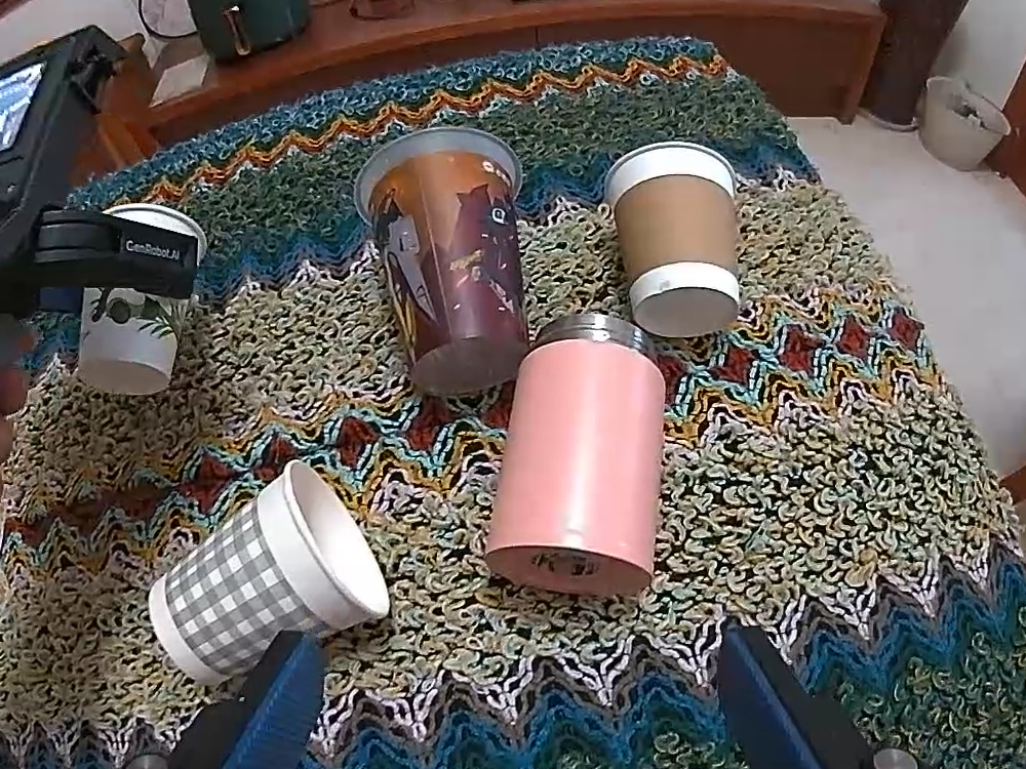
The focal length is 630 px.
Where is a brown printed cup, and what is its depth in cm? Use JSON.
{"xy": [452, 270], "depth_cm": 26.5}
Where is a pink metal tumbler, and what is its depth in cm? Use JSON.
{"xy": [581, 454], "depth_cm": 22.9}
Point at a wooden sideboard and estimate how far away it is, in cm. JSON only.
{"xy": [617, 13], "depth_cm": 103.9}
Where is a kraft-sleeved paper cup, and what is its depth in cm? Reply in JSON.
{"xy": [678, 239], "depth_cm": 27.6}
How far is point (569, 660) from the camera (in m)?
0.261
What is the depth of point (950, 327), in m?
1.107
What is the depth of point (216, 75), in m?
1.016
